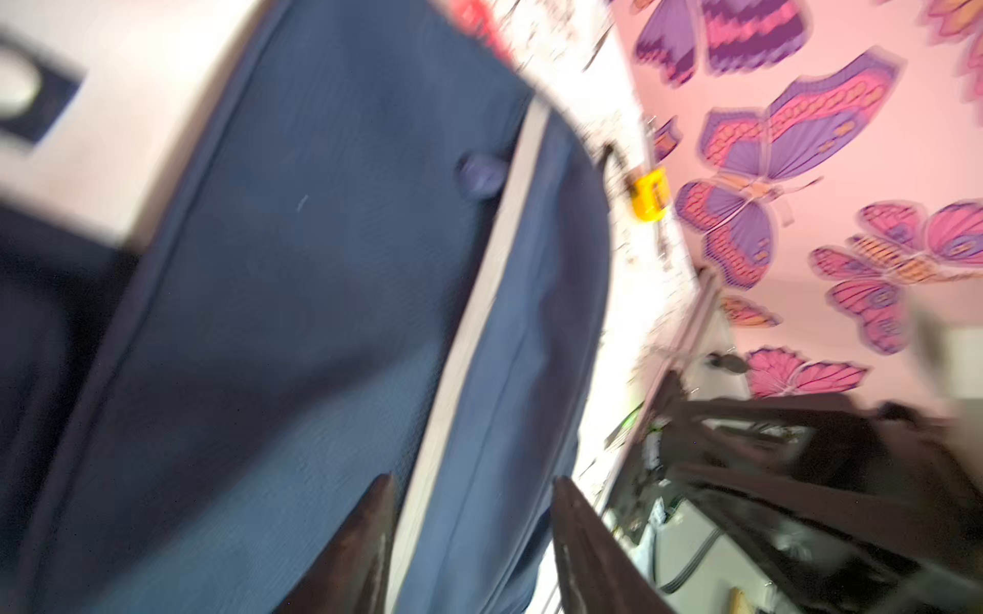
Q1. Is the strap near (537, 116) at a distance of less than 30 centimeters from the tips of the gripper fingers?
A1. Yes

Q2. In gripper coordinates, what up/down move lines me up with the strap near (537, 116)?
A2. Up by 8.7 centimeters

